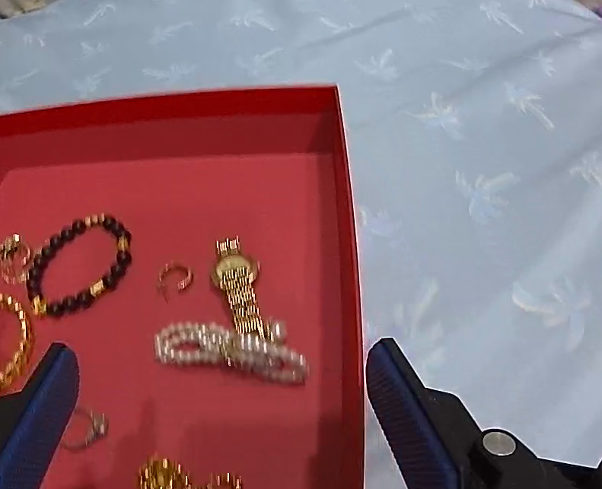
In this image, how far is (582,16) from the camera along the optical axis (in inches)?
18.36

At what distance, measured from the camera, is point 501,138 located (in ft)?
1.002

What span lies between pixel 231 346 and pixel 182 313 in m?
0.036

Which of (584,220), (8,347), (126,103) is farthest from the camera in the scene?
(126,103)

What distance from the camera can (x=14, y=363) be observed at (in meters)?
0.189

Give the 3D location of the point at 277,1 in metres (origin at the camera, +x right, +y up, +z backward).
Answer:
(-0.018, 0.258, -0.455)

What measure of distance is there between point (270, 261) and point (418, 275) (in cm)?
7.4

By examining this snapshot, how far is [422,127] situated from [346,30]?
16.1 centimetres

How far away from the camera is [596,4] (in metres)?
0.492

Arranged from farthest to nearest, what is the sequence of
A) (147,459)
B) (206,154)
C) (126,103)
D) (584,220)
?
(206,154)
(126,103)
(584,220)
(147,459)

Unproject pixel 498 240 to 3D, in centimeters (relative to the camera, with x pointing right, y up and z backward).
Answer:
(10.9, 0.1, -24.2)

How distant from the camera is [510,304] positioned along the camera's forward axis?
214mm

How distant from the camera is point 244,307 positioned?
211 millimetres

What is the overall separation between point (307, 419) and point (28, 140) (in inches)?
10.12

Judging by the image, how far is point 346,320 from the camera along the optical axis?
20.2 cm

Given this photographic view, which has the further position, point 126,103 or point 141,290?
point 126,103

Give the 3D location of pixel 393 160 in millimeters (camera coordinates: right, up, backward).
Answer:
(59, 52, -289)

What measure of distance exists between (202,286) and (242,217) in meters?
0.050

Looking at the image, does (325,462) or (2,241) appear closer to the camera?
(325,462)

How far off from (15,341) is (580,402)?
26.9 centimetres

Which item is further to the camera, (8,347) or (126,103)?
(126,103)

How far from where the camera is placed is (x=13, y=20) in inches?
20.23

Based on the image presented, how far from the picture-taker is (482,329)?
8.09 inches
